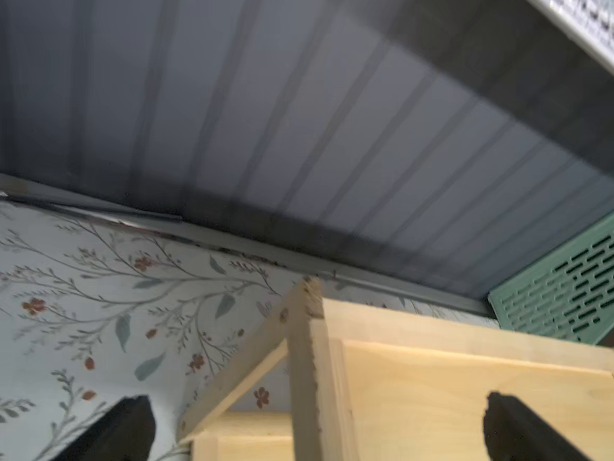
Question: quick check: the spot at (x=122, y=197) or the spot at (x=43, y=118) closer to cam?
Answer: The spot at (x=43, y=118).

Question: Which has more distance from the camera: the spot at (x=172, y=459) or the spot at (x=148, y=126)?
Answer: The spot at (x=148, y=126).

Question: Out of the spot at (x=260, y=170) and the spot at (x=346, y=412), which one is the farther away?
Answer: The spot at (x=260, y=170).

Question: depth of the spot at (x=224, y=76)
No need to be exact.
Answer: Approx. 31 centimeters.

